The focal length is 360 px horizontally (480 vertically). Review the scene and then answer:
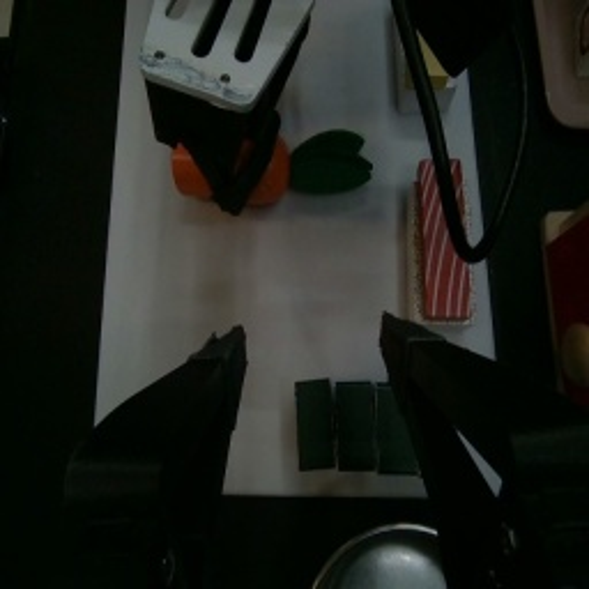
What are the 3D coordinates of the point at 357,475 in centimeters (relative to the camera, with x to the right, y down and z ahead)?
(4.0, 8.6, 22.9)

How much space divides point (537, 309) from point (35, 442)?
0.349 meters

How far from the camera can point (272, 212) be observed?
0.894 ft

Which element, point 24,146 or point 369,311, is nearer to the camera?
point 369,311

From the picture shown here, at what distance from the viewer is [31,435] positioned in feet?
0.823

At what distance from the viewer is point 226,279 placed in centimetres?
26.6

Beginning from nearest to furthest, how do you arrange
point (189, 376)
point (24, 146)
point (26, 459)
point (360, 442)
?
point (189, 376) < point (360, 442) < point (26, 459) < point (24, 146)

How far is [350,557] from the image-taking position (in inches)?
8.31

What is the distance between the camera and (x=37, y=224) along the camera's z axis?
0.291 meters

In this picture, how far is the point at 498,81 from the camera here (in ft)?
0.897

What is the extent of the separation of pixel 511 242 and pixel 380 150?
0.104 metres

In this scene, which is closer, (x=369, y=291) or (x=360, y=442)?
(x=360, y=442)

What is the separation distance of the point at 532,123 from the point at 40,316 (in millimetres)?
383

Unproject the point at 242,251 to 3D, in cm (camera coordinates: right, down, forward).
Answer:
(-3.8, -2.4, 26.9)

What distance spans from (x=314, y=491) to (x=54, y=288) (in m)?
0.224

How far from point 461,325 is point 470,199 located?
71mm

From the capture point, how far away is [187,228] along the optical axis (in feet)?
0.905

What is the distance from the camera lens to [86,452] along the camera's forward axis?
73 mm

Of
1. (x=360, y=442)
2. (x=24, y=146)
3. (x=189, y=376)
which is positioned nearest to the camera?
(x=189, y=376)

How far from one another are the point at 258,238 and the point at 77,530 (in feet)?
0.693

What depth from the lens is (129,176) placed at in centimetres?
29.1

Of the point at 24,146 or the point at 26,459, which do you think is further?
the point at 24,146

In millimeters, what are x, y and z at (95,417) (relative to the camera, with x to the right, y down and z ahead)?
(-138, 64, 249)
